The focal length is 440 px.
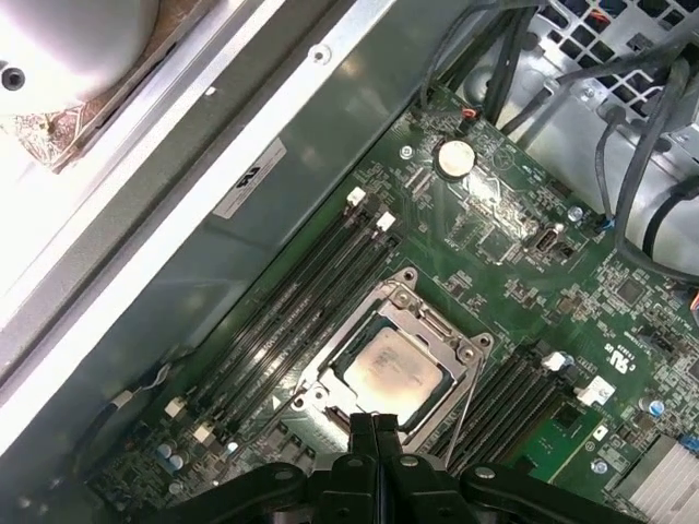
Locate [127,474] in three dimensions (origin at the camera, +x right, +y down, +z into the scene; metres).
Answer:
(-0.124, 0.117, 0.242)

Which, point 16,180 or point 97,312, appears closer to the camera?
point 97,312

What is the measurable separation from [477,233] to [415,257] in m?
0.038

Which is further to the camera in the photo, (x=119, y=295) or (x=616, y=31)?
(x=616, y=31)

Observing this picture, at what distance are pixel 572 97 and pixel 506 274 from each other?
0.117 m

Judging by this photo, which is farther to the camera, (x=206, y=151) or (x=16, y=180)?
(x=16, y=180)

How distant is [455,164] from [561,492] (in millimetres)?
178

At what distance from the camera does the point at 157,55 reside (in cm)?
26.8

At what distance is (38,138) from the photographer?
0.263m

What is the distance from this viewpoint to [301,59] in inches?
3.80

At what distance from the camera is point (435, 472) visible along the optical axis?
0.354 ft

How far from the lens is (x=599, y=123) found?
0.258 meters

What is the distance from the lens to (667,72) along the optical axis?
190 mm

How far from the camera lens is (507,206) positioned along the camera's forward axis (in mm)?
243

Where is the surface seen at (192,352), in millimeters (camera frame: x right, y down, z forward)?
(-86, 48, 243)

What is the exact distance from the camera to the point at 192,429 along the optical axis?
23.3 cm

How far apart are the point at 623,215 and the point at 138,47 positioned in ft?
0.940

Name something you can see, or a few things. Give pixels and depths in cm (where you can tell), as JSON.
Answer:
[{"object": "silvery cpu cover", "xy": [437, 329], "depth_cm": 23.6}, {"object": "thin wire locking lever", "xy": [469, 399]}]
